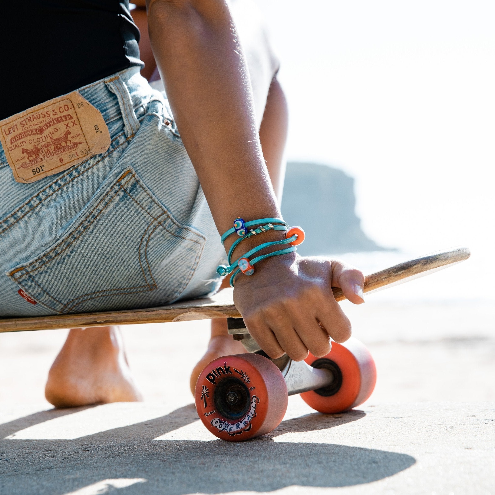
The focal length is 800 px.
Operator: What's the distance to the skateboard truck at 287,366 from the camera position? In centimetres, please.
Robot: 65.8 cm
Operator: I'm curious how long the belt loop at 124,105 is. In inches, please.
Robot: 1.9 in
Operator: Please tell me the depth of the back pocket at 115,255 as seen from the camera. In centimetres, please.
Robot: 63.6 cm
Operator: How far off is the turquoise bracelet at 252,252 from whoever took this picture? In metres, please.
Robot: 0.570 m
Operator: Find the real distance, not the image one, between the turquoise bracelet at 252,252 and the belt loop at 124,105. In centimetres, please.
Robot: 16.4 cm
